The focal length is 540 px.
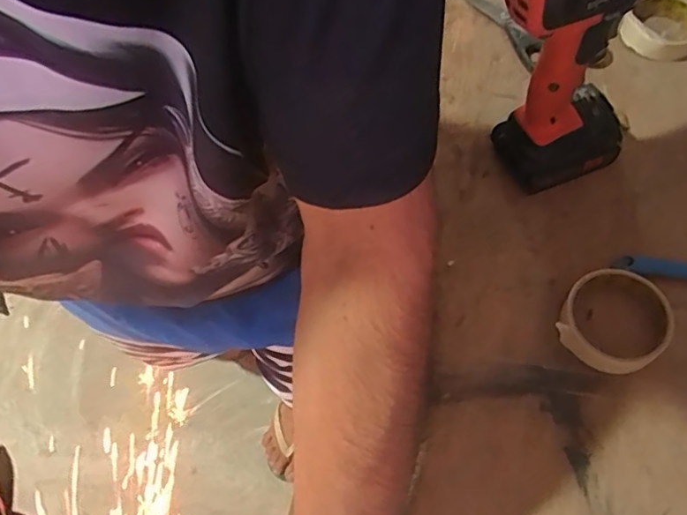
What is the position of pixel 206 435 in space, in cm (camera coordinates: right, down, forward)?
(-30.9, 41.1, 128.2)

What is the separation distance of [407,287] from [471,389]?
0.678 feet

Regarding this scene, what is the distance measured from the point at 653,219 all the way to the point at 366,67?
0.397 metres

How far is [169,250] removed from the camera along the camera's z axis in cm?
37.8

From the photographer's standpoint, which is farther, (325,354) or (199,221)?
(199,221)

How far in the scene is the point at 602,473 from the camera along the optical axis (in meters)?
0.373

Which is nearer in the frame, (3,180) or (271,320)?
(3,180)

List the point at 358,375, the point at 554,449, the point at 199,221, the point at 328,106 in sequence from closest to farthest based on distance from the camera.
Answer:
the point at 328,106
the point at 358,375
the point at 199,221
the point at 554,449

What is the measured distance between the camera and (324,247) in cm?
27.2

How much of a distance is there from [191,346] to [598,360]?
0.431 meters

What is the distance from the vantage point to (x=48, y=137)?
10.07 inches

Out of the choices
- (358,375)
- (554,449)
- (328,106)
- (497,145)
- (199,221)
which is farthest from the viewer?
(497,145)

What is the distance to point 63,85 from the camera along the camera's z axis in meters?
0.233

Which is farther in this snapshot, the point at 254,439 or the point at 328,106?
the point at 254,439

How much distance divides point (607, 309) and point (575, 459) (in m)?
0.132

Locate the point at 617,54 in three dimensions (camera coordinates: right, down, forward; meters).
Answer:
(0.316, -0.234, 0.599)

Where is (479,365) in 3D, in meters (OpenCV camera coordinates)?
(0.113, 0.089, 0.432)

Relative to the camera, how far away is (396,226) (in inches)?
9.62

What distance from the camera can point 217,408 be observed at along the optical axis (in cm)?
130.7

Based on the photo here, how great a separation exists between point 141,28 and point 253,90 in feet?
0.152

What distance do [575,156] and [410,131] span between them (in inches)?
12.68

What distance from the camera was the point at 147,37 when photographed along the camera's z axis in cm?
23.6

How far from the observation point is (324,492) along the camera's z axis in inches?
11.18
